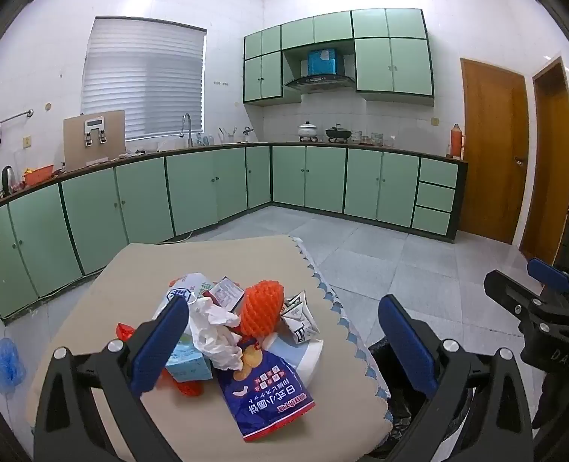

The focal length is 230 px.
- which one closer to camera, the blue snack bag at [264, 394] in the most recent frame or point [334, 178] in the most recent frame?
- the blue snack bag at [264, 394] in the most recent frame
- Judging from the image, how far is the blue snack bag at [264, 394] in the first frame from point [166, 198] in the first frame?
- 5.9 ft
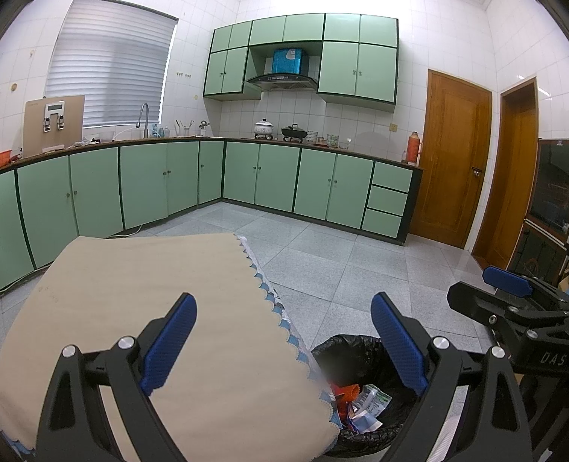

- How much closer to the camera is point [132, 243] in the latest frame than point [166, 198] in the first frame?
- 3.8 ft
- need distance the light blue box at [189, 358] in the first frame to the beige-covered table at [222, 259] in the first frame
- 1.2 ft
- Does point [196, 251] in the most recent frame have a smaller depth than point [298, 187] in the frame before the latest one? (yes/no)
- yes
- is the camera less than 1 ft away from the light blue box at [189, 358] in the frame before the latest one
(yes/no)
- yes
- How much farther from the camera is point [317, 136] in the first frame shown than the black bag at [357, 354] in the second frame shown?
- 7.2 ft
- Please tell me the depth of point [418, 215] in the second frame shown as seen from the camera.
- 8.0 ft
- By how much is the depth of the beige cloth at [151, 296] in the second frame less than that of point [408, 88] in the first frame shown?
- 4.2 ft
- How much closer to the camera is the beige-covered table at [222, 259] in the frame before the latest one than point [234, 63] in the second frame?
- 5.6 ft
